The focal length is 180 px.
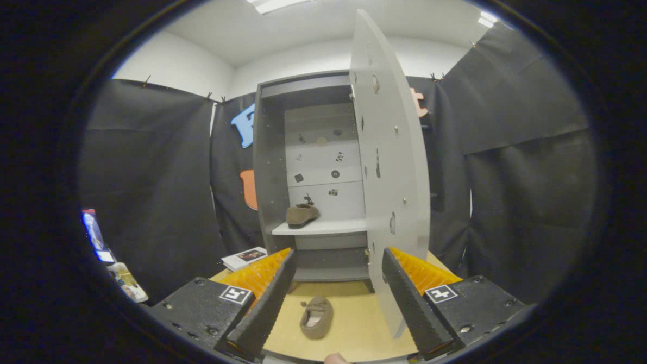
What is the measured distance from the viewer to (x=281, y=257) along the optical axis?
12.4 cm

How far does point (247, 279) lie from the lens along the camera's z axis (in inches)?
3.35

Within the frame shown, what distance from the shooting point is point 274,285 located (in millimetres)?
85

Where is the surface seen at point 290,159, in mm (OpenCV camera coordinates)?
(-94, -73, 486)

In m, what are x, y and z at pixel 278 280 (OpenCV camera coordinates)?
(-0.030, 0.073, 0.094)

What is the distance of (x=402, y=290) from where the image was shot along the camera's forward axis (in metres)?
0.079

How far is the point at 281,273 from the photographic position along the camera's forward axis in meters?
0.101

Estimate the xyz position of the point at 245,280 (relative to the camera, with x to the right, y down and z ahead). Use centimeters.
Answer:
(-5.0, 6.9, 8.3)

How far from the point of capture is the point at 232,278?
82 millimetres

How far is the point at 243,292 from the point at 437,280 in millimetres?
110

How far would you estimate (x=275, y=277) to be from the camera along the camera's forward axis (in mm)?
93

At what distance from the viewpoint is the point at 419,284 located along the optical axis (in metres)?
0.073

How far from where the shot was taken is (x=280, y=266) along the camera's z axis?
10.9 cm
